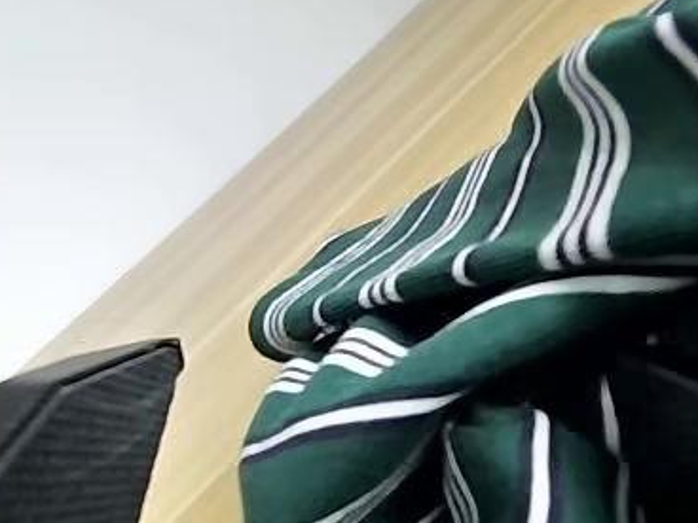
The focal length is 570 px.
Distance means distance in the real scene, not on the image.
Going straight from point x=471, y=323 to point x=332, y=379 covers 27mm.
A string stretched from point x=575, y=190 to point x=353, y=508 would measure 60mm.
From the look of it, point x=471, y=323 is 83mm from the camera.
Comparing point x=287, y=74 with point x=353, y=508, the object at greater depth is point x=287, y=74.
